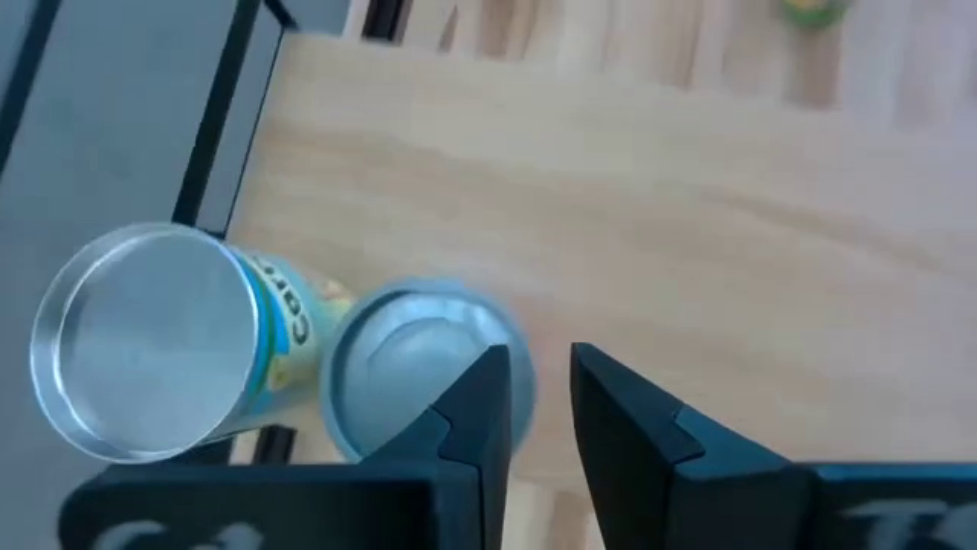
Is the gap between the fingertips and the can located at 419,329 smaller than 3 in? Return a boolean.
true
